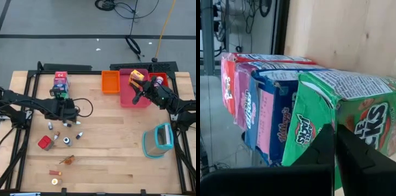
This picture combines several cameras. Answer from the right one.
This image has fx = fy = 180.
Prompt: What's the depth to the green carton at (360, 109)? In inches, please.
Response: approx. 4 in

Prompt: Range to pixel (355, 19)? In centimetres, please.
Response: approx. 20 cm

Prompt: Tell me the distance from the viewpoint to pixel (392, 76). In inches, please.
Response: approx. 7 in

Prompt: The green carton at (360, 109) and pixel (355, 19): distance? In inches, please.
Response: approx. 6 in

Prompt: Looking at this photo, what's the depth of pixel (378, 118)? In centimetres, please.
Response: approx. 12 cm

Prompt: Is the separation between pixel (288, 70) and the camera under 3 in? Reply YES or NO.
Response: NO

